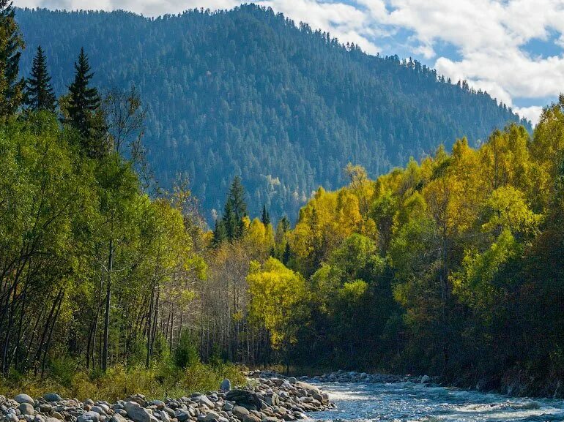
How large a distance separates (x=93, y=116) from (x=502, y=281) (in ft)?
88.8

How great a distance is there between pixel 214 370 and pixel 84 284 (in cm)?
992

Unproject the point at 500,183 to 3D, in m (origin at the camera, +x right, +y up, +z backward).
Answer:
(20.90, 2.65, -64.36)

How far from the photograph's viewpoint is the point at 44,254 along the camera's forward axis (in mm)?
27774

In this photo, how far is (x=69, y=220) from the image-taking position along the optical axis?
1090 inches

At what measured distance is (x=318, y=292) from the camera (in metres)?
76.2

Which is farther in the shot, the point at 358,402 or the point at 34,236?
the point at 358,402

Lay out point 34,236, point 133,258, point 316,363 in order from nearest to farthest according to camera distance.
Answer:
point 34,236
point 133,258
point 316,363

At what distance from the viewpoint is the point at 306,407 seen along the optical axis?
31280mm

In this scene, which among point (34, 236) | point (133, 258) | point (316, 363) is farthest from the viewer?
point (316, 363)

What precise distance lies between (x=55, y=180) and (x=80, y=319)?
1167 centimetres

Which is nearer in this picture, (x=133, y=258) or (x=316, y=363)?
(x=133, y=258)

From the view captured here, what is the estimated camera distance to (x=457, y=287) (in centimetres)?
5112

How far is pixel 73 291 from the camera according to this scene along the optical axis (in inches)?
1176

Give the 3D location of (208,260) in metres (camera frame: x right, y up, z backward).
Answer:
(-8.22, -5.49, -76.66)

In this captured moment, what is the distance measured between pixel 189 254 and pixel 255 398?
45.3 ft

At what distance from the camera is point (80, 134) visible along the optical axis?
36.7 meters

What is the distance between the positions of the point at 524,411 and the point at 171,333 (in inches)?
1158

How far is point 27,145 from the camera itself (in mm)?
27585

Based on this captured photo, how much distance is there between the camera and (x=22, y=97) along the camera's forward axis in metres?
37.4

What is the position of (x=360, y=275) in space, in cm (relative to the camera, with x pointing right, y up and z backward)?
(865, -714, -7525)

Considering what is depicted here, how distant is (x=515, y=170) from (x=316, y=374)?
27.4m

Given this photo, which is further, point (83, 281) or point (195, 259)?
point (195, 259)
